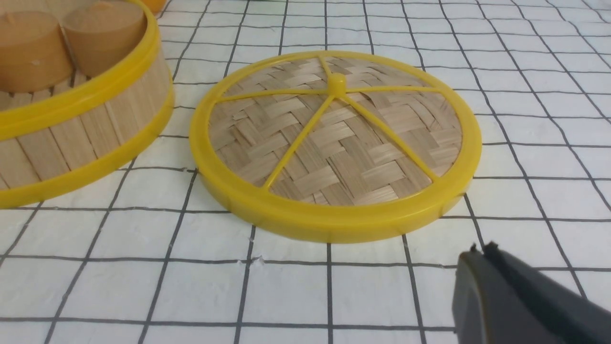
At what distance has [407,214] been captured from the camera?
27.1cm

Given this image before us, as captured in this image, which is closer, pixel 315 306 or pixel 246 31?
pixel 315 306

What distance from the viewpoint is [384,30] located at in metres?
0.495

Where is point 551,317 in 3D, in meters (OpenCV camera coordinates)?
(0.050, 0.029, 0.088)

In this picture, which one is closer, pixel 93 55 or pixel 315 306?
pixel 315 306

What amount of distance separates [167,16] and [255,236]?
0.366m

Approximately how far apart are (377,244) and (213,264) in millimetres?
104

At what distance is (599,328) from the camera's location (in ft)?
0.267

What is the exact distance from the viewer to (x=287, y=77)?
14.64 inches

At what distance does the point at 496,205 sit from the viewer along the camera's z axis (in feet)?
0.982

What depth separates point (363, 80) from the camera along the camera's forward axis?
363 millimetres

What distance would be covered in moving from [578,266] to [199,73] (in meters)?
0.356

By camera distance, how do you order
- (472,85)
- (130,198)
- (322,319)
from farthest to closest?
(472,85) > (130,198) > (322,319)

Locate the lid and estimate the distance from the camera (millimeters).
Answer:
(334, 143), 308 millimeters

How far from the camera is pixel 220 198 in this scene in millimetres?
298

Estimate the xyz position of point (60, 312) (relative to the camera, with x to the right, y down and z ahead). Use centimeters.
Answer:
(-13.8, 7.7, 24.5)

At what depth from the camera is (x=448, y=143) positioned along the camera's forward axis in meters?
0.314

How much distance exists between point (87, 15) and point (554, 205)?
38.5 centimetres
